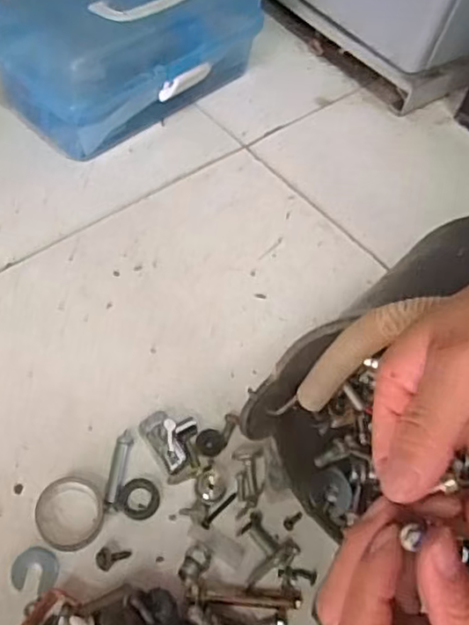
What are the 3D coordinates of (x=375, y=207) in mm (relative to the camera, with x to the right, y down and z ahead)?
(169, -129, 774)

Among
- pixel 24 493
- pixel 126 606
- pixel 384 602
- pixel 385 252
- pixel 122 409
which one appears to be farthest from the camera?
pixel 385 252

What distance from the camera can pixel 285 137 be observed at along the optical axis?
2.705 ft

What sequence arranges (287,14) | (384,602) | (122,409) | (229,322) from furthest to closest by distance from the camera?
(287,14)
(229,322)
(122,409)
(384,602)

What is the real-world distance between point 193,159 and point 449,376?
56.9 cm

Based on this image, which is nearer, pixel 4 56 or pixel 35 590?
pixel 35 590

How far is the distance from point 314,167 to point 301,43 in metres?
0.285

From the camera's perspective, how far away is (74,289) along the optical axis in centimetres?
63.4

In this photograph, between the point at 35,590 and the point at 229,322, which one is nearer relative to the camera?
the point at 35,590

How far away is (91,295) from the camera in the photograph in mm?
633

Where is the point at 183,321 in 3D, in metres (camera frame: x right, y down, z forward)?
(-0.053, 0.008, 0.636)

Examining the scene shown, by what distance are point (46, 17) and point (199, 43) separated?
188mm

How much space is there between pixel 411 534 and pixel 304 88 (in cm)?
75.2

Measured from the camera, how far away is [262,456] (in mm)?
540

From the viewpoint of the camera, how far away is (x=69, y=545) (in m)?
0.500

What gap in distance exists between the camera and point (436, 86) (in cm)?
87.3

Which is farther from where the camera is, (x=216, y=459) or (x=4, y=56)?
(x=4, y=56)

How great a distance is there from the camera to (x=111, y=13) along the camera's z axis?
68.0 centimetres

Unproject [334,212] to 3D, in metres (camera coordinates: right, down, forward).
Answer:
(0.118, -0.121, 0.756)

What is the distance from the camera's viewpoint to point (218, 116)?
826mm

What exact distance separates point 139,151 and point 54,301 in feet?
0.801

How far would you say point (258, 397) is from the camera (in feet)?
1.503

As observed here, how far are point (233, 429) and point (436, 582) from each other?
332 mm
